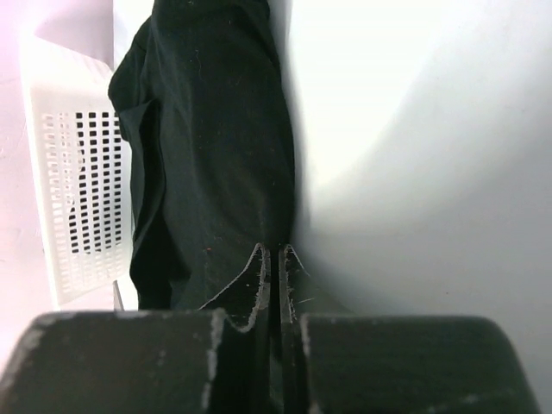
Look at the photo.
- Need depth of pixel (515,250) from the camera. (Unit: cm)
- Roughly 6.9 centimetres
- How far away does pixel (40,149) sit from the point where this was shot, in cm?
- Roughly 34.4 centimetres
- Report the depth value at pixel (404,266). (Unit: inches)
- Roughly 3.6 inches
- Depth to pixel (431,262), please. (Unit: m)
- Roughly 0.086 metres
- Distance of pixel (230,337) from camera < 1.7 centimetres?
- No
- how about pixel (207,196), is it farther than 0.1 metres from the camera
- Yes
